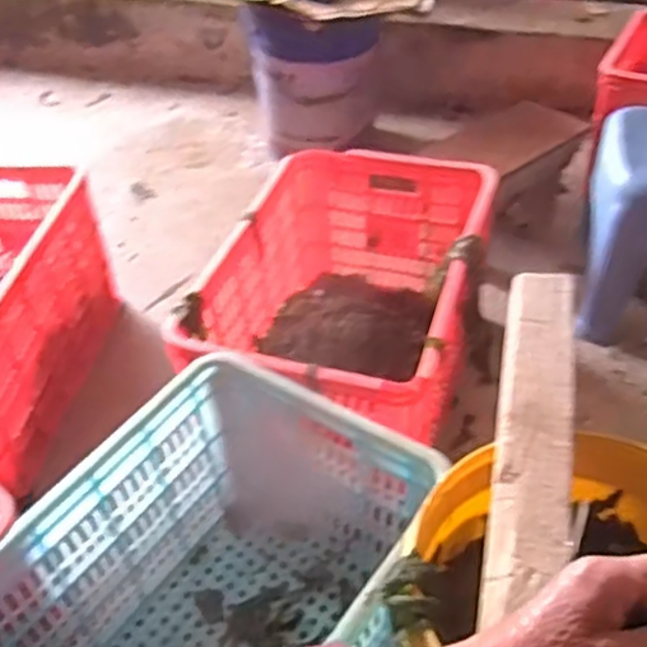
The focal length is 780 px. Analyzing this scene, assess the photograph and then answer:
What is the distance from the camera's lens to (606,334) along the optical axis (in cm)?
144.7

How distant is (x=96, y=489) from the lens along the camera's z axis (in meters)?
0.894

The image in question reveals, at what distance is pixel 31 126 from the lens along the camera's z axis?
2328 mm

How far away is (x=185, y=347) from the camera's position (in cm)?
106.6

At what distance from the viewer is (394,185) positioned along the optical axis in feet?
4.563

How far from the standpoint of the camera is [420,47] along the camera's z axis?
6.637 ft

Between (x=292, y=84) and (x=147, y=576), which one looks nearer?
(x=147, y=576)

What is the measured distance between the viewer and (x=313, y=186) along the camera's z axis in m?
1.439

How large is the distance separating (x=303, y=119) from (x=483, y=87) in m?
0.557

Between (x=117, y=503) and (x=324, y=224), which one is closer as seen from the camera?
(x=117, y=503)

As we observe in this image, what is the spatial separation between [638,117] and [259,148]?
0.974 metres

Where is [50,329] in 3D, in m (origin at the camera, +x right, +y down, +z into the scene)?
(-0.457, 0.010, 1.307)

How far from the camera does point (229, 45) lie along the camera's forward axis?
233.4 cm

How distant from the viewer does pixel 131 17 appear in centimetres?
245.8

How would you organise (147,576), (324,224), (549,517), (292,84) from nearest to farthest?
1. (549,517)
2. (147,576)
3. (324,224)
4. (292,84)

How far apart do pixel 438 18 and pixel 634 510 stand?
153.3 centimetres

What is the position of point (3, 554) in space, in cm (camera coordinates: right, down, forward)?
(-33.0, 23.8, 80.0)

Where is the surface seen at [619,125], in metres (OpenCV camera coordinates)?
(0.545, -0.364, 1.456)

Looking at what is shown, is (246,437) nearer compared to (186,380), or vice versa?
(186,380)

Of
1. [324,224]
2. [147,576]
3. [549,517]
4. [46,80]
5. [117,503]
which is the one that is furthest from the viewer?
[46,80]

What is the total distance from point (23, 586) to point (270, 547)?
15.18 inches

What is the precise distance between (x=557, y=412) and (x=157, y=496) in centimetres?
52.9

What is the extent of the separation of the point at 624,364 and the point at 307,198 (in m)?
0.649
